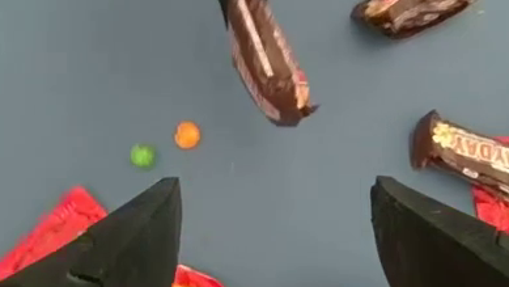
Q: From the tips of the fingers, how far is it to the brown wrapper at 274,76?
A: The brown wrapper at 274,76 is 10.2 cm away.
